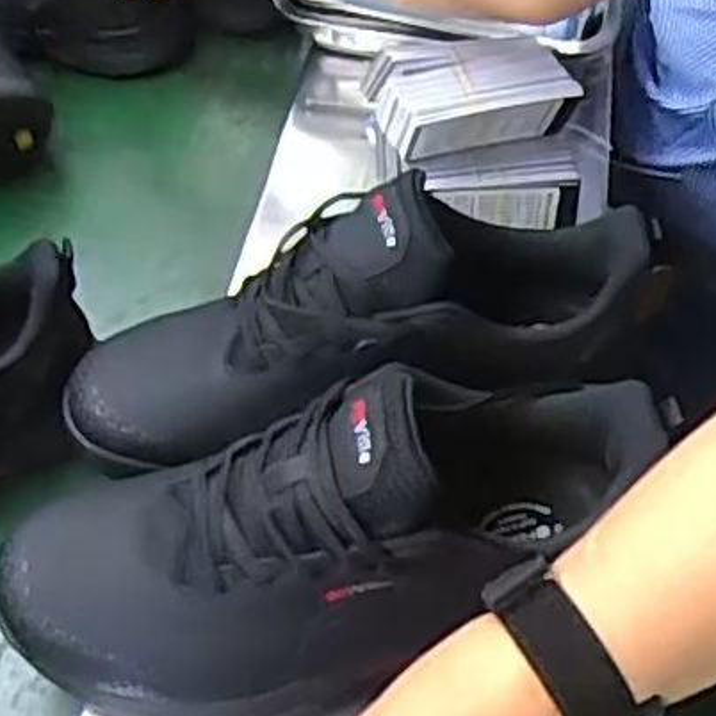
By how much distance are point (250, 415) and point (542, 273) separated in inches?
7.20

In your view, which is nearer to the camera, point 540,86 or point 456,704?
point 456,704

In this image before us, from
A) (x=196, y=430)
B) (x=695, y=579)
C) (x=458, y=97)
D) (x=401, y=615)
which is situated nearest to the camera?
(x=695, y=579)

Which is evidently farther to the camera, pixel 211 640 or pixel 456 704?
pixel 211 640

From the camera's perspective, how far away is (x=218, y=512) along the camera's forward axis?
0.475 m

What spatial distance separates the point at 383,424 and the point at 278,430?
7.2 cm

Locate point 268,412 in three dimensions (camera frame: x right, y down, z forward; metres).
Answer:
(-0.045, 0.027, 0.540)

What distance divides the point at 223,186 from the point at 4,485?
0.881ft

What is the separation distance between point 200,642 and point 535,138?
393 millimetres

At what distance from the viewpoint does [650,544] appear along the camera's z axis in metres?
0.314

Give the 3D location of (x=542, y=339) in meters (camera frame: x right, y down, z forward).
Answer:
(0.093, -0.009, 0.541)

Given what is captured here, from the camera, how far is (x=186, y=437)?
0.550 metres

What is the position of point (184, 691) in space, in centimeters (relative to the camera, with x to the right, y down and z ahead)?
(-7.9, 15.1, 49.2)

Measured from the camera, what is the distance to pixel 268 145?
0.796 metres

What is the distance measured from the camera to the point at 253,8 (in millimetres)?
863

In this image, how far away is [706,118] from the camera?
776mm

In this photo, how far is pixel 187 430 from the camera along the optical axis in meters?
0.549

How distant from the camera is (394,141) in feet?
2.236

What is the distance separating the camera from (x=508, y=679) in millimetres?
318

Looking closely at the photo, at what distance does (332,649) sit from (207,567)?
0.067 meters

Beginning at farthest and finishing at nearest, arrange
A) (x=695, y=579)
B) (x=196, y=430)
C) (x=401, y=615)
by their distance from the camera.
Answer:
(x=196, y=430)
(x=401, y=615)
(x=695, y=579)

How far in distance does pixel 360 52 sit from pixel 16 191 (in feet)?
0.917

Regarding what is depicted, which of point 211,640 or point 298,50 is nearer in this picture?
point 211,640
